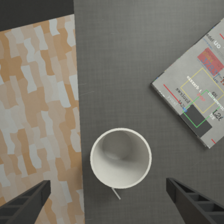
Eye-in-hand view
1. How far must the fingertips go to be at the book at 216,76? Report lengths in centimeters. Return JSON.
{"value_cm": 28.8}
